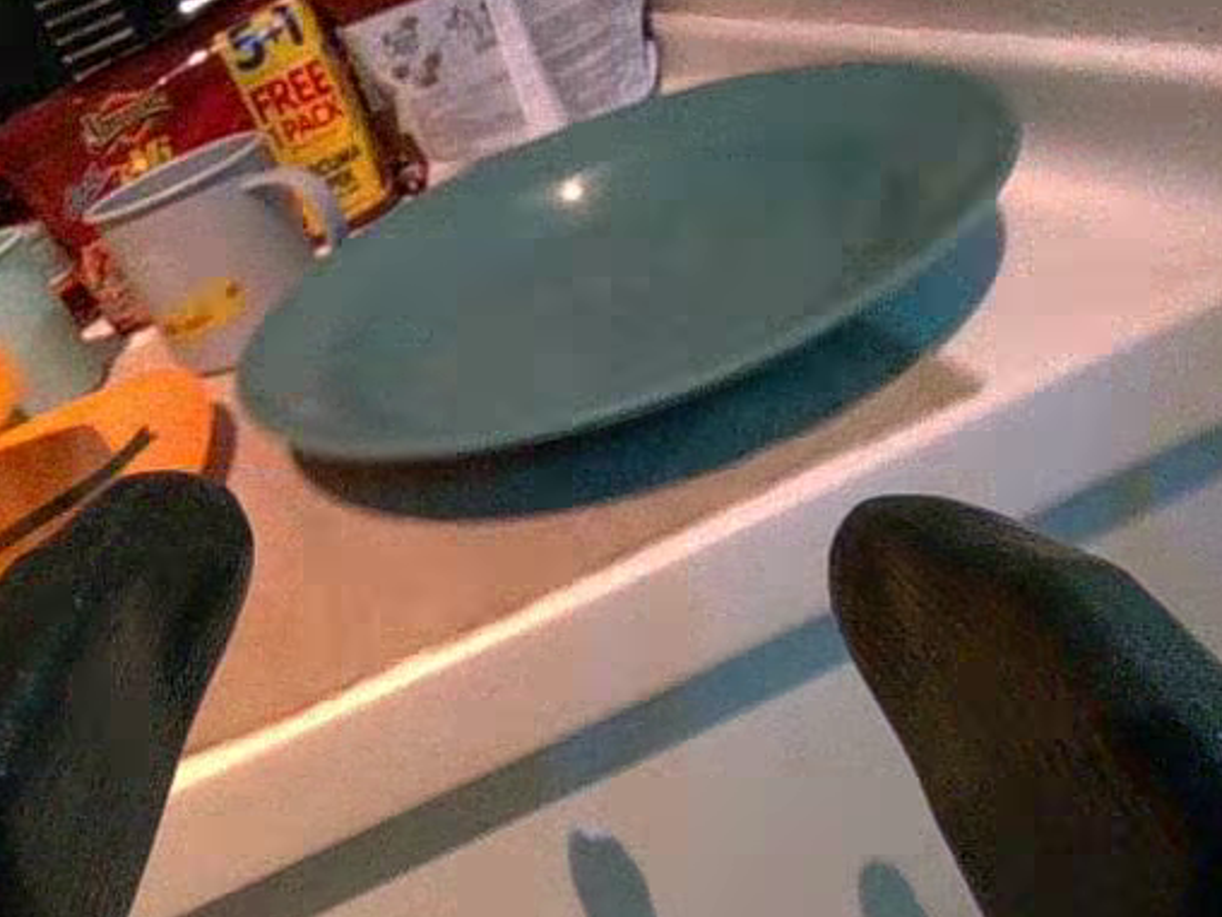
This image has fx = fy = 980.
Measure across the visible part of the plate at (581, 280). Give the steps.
True size ≈ 22.2 cm
Edges: (247, 411), (1009, 113)
Size in the image = √((1009 - 247)² + (411 - 113)²) = 818 px
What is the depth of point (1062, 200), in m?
0.276
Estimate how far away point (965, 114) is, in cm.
26.3
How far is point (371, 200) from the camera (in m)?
0.527
